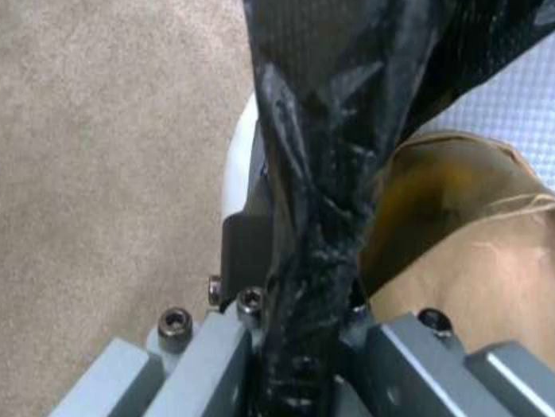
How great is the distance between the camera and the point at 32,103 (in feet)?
1.46

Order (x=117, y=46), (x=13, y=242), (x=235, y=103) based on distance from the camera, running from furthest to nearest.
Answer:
(x=235, y=103)
(x=117, y=46)
(x=13, y=242)

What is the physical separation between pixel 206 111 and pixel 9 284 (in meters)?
0.32

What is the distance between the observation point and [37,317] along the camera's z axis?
37.7 centimetres

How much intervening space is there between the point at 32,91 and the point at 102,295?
21.1 cm

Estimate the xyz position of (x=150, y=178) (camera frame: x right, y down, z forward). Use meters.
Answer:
(-0.167, -0.029, 0.499)

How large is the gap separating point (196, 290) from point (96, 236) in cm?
12.9

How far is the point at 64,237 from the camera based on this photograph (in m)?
0.41

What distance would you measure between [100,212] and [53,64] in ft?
0.54

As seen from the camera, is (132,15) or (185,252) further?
(132,15)

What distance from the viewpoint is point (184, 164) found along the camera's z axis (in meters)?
0.54

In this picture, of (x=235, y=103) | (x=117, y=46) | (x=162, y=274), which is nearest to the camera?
(x=162, y=274)

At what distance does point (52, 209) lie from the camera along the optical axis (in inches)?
16.42

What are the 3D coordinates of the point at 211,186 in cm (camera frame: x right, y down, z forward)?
(-9.6, -2.4, 55.0)

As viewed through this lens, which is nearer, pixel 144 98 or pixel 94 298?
pixel 94 298

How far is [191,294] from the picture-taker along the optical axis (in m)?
0.48

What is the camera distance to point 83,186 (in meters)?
0.45

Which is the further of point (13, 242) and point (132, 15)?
point (132, 15)

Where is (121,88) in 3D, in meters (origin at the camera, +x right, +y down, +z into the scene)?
(-0.217, -0.124, 0.520)

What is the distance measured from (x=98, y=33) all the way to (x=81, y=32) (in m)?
0.02

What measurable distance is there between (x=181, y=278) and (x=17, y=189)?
7.87 inches

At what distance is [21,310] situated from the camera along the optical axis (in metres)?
0.37

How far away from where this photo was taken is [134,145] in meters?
0.50
